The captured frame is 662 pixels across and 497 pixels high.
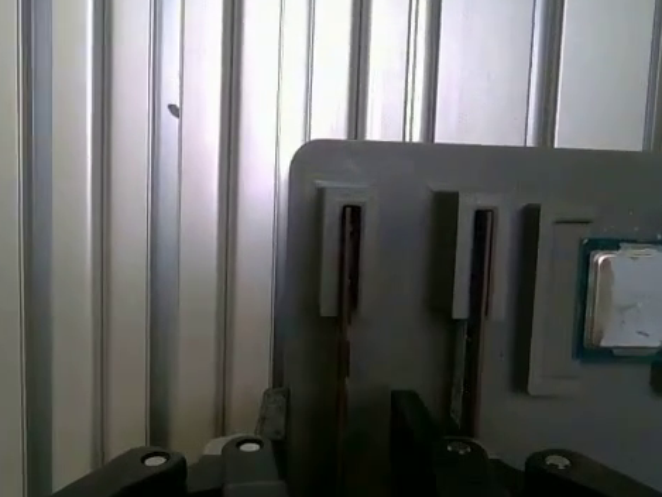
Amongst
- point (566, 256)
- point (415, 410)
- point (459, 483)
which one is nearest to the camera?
point (459, 483)

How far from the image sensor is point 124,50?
0.171m

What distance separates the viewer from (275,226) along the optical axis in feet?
0.581

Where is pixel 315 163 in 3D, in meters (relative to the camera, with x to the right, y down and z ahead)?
(-0.005, -0.026, 0.169)

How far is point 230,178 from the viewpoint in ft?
0.579

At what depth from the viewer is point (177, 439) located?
0.182 meters

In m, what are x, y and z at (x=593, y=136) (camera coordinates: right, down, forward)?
(0.084, -0.036, 0.184)

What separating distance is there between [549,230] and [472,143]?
0.037 meters

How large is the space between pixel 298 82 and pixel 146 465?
121 millimetres

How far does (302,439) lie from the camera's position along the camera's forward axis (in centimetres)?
17.5

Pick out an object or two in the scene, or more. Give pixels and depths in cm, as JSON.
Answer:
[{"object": "grey holder plate", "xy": [415, 178], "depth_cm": 17.1}, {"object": "processor chip", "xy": [641, 297], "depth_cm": 16.9}, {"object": "ram", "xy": [346, 261], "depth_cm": 15.0}]

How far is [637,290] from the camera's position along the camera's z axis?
0.553ft

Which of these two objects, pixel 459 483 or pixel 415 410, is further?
pixel 415 410

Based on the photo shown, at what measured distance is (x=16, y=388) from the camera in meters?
0.176

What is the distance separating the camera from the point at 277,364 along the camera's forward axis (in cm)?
18.2

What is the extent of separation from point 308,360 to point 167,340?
0.047 meters

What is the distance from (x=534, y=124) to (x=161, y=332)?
13.8 centimetres
